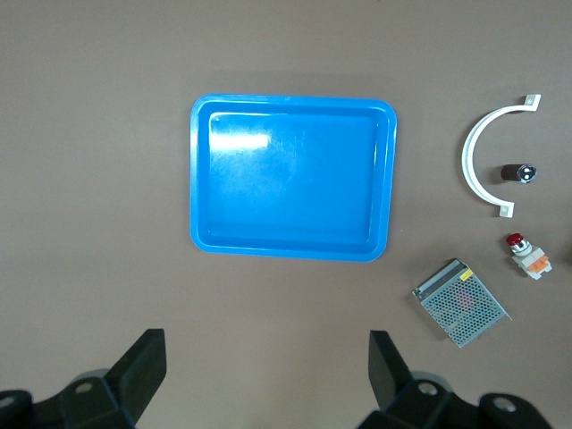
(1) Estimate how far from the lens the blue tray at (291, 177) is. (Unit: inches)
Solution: 23.6 in
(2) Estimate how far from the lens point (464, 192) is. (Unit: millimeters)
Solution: 590 mm
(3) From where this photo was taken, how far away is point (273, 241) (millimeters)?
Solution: 614 mm
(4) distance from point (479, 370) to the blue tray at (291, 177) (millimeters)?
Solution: 498 mm
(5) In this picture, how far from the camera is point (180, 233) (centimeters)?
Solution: 62.8 cm
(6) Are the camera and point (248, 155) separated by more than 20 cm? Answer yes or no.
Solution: yes
